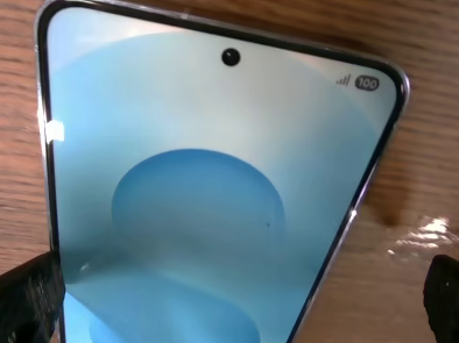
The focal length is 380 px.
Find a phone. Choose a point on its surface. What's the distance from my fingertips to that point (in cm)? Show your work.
Where the fingertips would meet: pixel (246, 274), depth ≈ 9.5 cm
Phone: pixel (217, 122), depth ≈ 7.9 cm
Forward = object depth − fingertip depth = 7.9 − 9.5 = -1.6 cm
Right of the fingertips ≈ -0.6 cm
Down from the fingertips ≈ -3.8 cm
Distance = √(forward² + right² + down²) = √((-1.6)² + (-0.6)² + (-3.8)²) = 4.2 cm
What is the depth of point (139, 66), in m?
0.074
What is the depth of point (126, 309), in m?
0.105
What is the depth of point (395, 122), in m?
0.084
